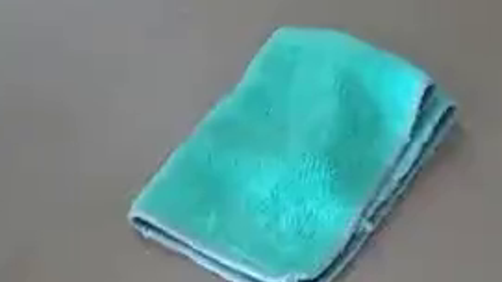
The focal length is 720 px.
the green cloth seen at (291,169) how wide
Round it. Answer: Best guess: 6 in.
